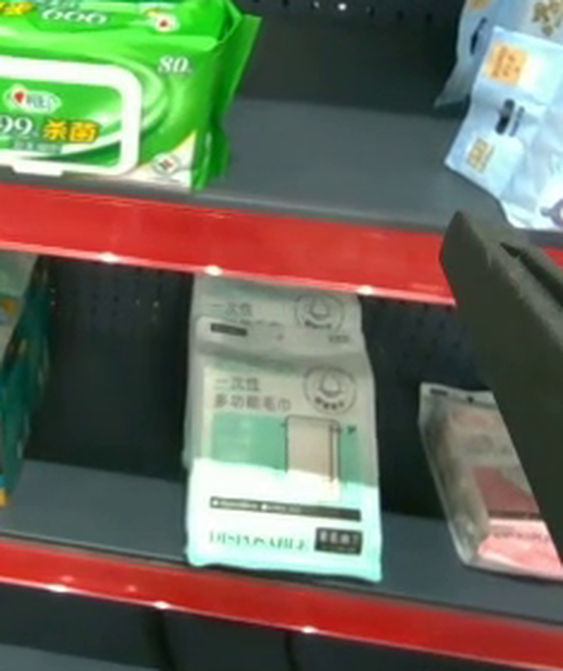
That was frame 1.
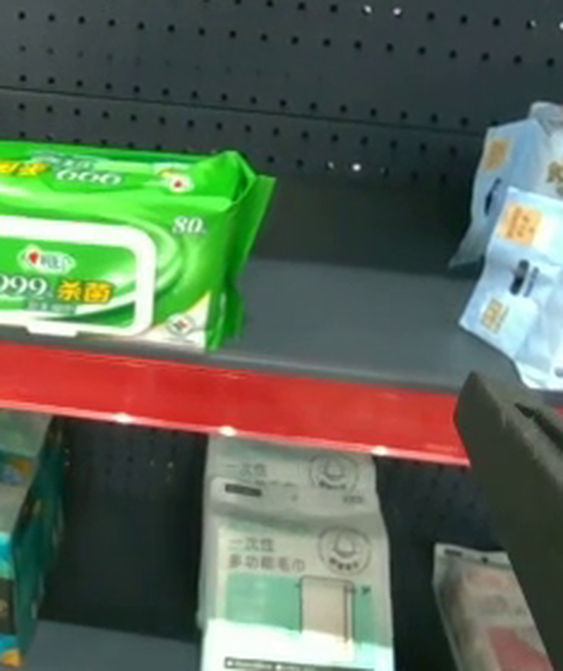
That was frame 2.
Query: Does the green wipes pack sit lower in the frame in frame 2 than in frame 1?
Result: yes
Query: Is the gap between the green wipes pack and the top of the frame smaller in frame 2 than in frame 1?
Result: no
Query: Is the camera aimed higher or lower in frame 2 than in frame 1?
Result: higher
